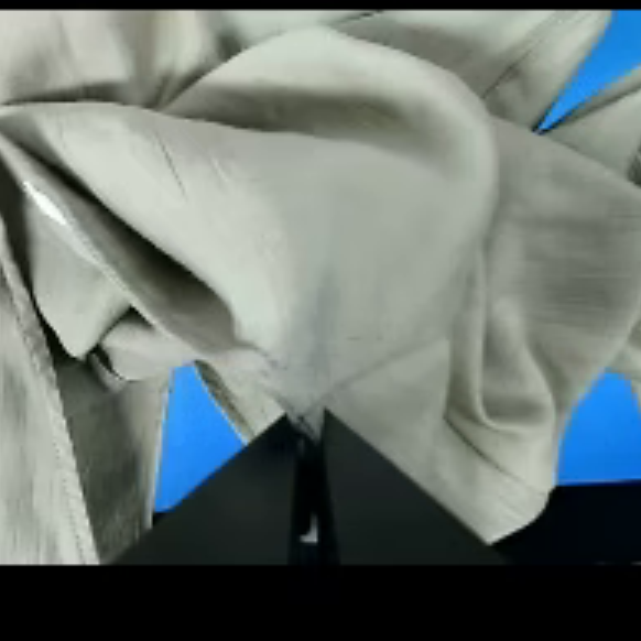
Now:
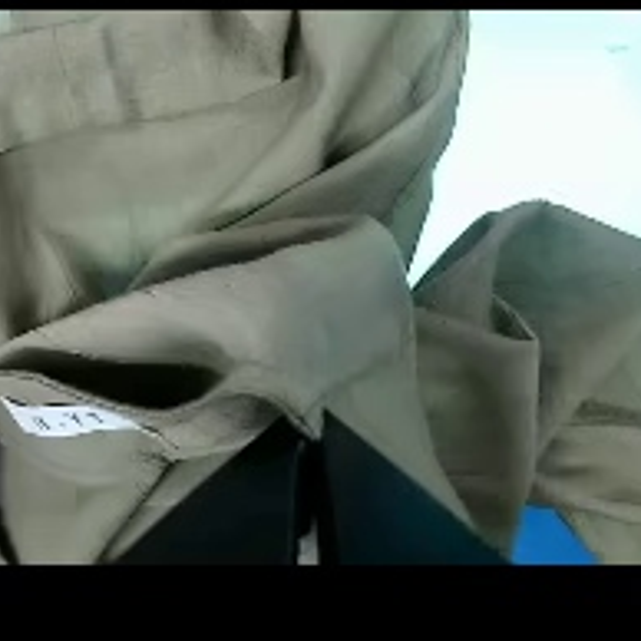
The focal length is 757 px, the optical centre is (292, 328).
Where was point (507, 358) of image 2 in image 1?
[636, 216]
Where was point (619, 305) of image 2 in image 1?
out of view
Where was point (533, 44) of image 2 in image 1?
out of view
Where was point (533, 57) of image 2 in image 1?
out of view
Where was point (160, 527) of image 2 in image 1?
on the gripper
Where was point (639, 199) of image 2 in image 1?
out of view
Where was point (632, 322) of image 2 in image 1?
out of view
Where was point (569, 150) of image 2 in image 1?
out of view
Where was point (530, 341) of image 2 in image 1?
out of view
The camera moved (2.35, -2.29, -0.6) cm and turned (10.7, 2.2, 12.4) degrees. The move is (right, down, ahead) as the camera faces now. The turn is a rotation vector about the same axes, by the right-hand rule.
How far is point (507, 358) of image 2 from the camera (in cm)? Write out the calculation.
Same point in image 1: (636, 216)
Lens distortion: small
Without the rotation = (636, 216) rotated by (-10.7, -2.2, -12.4) degrees = (580, 292)
Shift in x = 580 - 507 = 73 px
Pixels from centre = 580 - 292 = 288 px
Depth = (focal length * move right - pixels from centre * move ahead) / shift = (757 * 2.35 - 288 * (-0.6)) / 73 = (1778.95 - (-172.8)) / 73 = 1951.75 / 73 = 26.7 cm
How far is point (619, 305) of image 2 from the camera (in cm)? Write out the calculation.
Same point in image 1: out of view, so can't triangulate
Depth ~ 27.7 cm
